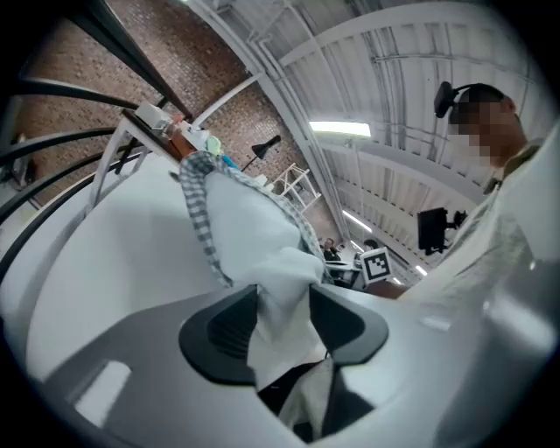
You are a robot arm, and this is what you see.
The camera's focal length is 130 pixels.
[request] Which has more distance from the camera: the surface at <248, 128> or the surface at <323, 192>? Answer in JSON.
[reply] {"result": "surface at <323, 192>"}
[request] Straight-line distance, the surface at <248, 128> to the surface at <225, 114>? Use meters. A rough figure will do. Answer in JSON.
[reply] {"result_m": 0.6}
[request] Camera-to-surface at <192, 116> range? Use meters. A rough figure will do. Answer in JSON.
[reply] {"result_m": 1.7}
